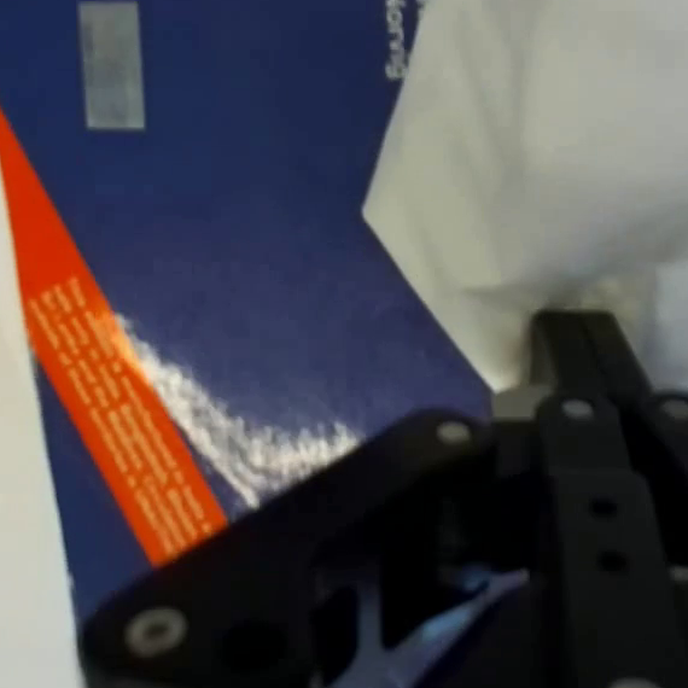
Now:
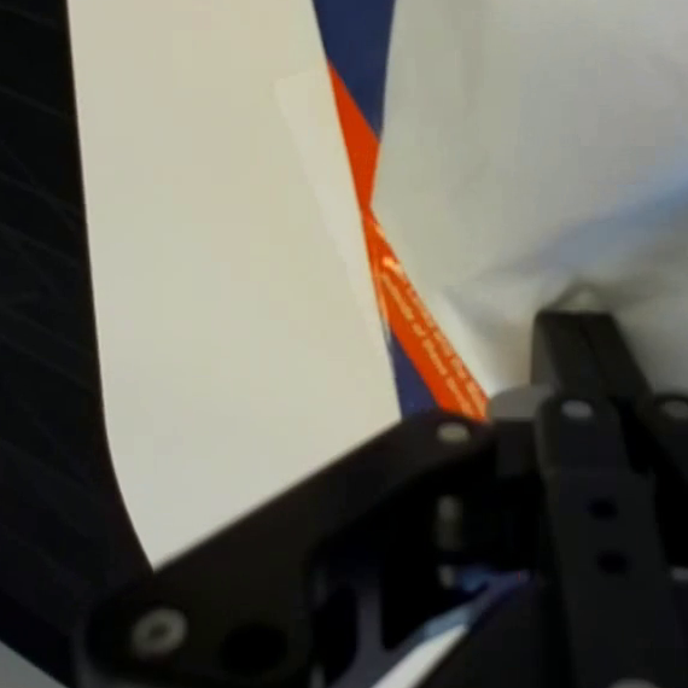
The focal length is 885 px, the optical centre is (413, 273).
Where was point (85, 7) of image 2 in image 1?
out of view
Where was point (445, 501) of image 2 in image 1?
on the gripper
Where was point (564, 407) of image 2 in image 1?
on the gripper
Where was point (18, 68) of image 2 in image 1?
out of view
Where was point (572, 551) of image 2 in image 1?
on the gripper
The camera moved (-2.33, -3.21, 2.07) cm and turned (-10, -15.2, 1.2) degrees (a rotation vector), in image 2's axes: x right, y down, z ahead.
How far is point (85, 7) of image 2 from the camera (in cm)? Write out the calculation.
Same point in image 1: out of view, so can't triangulate
Estimated depth ~ 24.2 cm
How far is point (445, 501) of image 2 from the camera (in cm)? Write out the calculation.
Same point in image 1: it moves with the camera, so can't triangulate
Estimated depth ~ 11.5 cm
